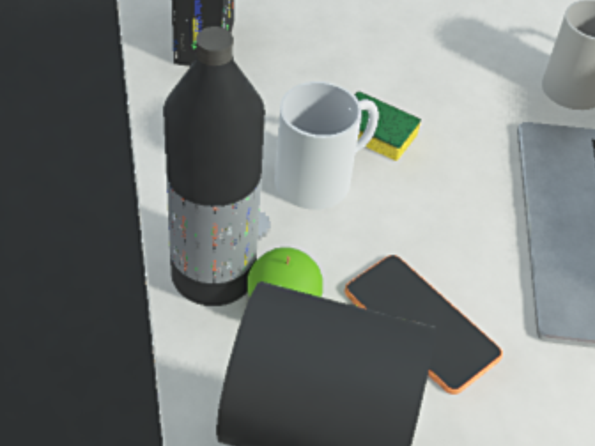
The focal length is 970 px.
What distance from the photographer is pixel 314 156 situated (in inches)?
39.51

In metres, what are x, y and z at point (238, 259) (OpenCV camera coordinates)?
(-0.058, 0.034, 0.931)

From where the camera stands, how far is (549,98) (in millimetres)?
1210

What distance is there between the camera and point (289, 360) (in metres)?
0.593

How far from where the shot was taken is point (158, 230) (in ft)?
3.393

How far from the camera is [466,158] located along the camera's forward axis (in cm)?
113.5

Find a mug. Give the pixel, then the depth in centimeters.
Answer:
(587, 57), 113.9 centimeters

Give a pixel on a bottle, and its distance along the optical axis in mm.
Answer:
[213, 174], 826 mm

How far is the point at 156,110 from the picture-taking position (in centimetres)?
115.1

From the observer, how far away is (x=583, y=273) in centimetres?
102.3

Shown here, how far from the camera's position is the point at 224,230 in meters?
0.887
